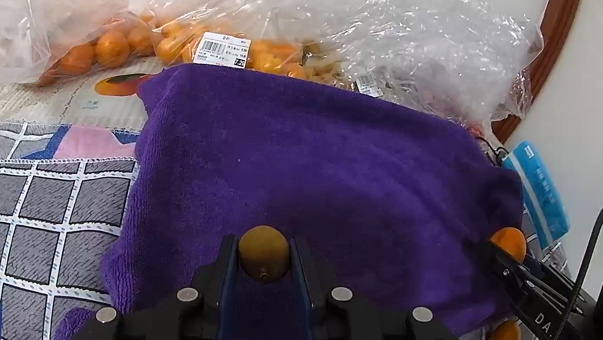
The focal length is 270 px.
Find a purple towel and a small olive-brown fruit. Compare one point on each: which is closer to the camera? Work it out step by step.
Purple towel: at (311, 173), depth ~ 19.2 cm
Small olive-brown fruit: at (264, 251), depth ~ 10.8 cm
Compare the depths: 10.8 < 19.2
Closer to the camera: small olive-brown fruit
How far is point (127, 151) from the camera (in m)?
0.17
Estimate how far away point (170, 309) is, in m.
0.07
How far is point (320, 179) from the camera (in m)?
0.19
